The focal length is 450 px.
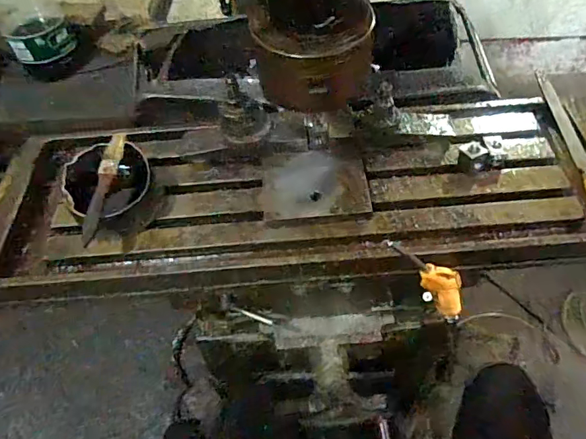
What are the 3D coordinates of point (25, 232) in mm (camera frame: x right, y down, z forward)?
(-344, 14, 601)

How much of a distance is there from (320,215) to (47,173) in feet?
1.295

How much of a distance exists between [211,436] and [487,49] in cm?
170.0

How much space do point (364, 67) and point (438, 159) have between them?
157 millimetres

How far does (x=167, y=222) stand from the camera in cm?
54.9

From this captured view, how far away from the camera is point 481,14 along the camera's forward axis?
5.295ft

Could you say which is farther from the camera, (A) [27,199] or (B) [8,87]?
(B) [8,87]

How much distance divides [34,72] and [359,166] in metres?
1.202

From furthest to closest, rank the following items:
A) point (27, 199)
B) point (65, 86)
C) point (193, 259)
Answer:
1. point (65, 86)
2. point (27, 199)
3. point (193, 259)

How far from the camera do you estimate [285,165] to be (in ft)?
1.840

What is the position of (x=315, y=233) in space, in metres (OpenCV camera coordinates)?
(0.028, 0.015, 0.546)

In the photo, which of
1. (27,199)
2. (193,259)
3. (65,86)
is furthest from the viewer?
(65,86)

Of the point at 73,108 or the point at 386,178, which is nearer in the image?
the point at 386,178

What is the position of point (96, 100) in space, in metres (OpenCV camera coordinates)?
(-0.611, -0.376, 1.413)

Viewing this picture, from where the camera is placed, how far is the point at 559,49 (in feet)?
5.846

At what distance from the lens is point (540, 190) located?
0.540 meters

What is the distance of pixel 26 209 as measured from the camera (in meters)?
0.611

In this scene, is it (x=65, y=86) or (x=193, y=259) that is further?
(x=65, y=86)

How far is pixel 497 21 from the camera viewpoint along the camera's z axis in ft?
5.440

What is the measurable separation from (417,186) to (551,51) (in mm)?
1667

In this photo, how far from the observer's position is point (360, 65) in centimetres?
54.6

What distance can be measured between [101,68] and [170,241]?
1.085 m

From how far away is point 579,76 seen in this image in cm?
188.7
